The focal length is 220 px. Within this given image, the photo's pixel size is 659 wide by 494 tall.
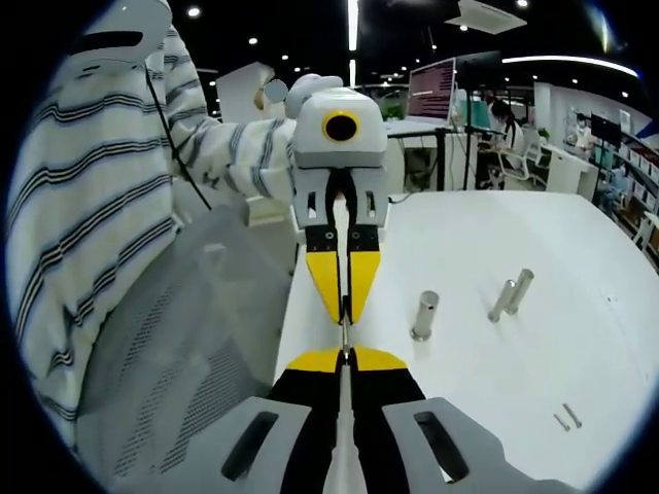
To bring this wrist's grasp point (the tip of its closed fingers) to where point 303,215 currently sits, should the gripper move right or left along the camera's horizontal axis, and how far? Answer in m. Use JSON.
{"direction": "left", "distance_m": 0.031}

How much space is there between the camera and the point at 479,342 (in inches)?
8.06

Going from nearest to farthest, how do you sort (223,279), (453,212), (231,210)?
1. (223,279)
2. (231,210)
3. (453,212)

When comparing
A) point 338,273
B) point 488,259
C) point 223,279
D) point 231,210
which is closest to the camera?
point 338,273

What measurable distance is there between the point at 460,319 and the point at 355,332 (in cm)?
13.4

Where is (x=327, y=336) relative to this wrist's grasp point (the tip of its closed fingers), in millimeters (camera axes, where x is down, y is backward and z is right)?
(39, -126, -18)

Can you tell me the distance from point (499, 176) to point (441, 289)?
90.01 inches

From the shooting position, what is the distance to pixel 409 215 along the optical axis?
46.2 cm

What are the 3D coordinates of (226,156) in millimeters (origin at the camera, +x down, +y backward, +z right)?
(-130, -250, -155)

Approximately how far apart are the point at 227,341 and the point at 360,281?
19.2cm

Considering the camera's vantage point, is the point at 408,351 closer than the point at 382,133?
No

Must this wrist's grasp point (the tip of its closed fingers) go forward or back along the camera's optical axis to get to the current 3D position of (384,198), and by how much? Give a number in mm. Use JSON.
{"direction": "forward", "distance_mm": 40}

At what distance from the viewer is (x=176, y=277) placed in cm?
19.7

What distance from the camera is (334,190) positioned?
7.09 inches

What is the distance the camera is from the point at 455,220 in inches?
16.57

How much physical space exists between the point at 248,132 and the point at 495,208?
0.558 meters

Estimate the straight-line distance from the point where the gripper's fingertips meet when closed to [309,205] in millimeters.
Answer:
109

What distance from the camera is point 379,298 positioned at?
288 millimetres

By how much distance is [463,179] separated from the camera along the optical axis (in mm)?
1733

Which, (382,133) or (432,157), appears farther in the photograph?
(432,157)

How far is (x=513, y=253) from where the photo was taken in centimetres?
31.1

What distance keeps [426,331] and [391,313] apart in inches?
2.15

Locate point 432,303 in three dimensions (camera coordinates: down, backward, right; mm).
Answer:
(48, -193, 89)

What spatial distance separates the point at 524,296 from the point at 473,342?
12.7 centimetres

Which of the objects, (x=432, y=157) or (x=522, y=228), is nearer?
(x=522, y=228)

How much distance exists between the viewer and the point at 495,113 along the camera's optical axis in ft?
4.787

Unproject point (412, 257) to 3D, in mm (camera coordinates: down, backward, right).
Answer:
(9, -348, 119)
